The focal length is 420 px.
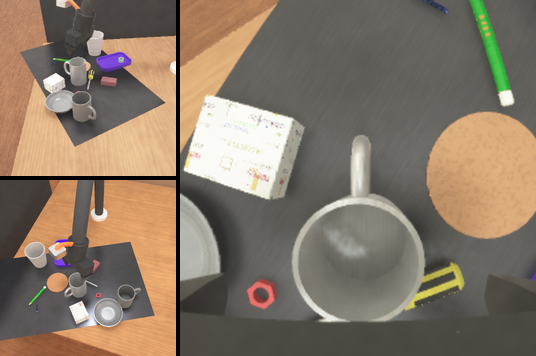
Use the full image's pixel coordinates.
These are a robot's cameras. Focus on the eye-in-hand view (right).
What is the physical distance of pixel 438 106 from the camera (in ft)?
1.004

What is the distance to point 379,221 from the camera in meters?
0.303

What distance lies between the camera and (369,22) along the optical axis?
30.9 cm

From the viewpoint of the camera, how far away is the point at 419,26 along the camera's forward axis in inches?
12.09
